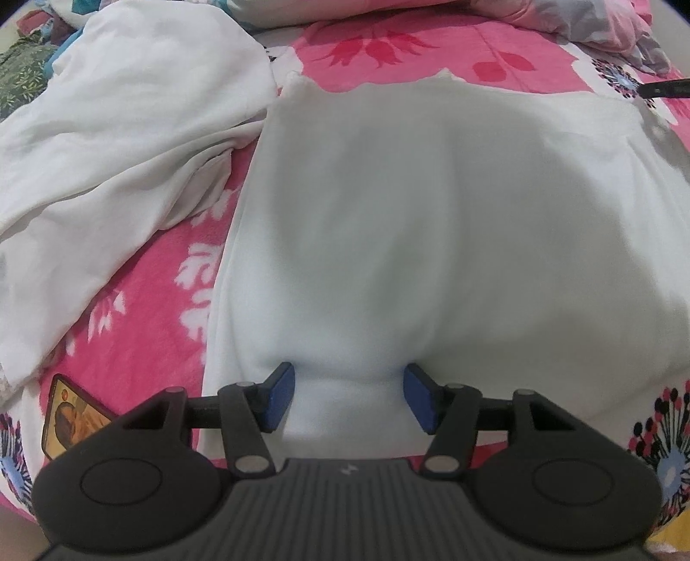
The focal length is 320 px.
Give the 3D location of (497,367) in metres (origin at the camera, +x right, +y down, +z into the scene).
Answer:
(0.080, 0.036, 0.157)

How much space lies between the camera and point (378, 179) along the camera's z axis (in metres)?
0.193

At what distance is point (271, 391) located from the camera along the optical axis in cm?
10.8

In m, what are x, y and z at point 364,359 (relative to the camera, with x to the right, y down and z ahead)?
(0.008, 0.029, 0.156)

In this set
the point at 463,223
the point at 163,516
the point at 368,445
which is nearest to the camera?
the point at 163,516

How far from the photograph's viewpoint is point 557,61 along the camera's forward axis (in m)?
0.279

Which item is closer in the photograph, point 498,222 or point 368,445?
point 368,445

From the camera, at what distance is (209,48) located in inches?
7.90

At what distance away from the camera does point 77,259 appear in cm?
17.0

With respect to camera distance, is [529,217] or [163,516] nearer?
[163,516]

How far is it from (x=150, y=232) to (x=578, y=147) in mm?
338

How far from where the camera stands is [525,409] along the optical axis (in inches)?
3.13

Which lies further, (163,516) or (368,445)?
(368,445)

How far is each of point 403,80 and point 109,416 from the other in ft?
1.214

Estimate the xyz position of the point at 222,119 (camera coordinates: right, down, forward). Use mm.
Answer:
(-99, -142, 213)

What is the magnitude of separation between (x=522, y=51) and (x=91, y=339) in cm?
56.5

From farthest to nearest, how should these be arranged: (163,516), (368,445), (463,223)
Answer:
(463,223), (368,445), (163,516)

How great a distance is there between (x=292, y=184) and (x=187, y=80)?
146 mm

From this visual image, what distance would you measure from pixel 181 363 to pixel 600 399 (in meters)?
0.252

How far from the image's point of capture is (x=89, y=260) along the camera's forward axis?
0.577 ft

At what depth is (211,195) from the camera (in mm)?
214

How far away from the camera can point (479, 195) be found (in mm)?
188

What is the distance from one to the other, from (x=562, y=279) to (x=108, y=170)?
0.313 metres
